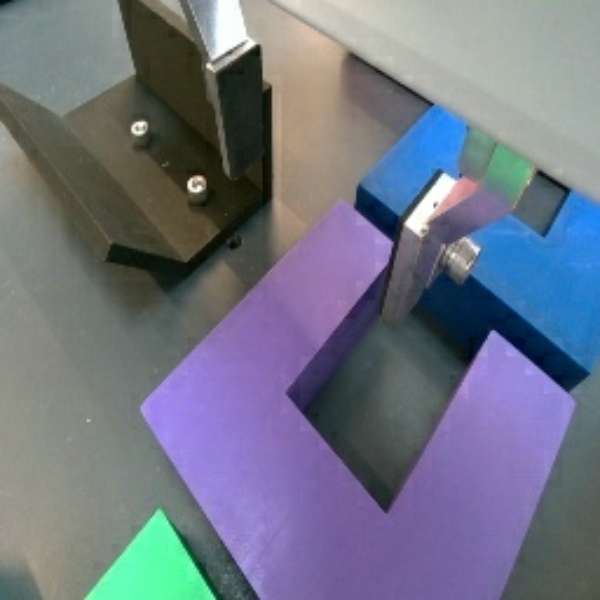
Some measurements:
[INFO] point (130, 338) camera distance (cm): 15.8
[INFO] point (263, 160) distance to camera (cm): 18.0
[INFO] spatial distance point (237, 59) to point (108, 165) (cm): 9.0
[INFO] deeper object, point (137, 573) vs point (108, 165): point (108, 165)
[INFO] range to point (237, 59) (cm): 15.4
[INFO] line length point (263, 160) to point (130, 338) (cm): 8.8
[INFO] point (137, 573) to point (512, 326) dist (cm): 13.7
[INFO] camera range to point (125, 397) (cm): 14.6
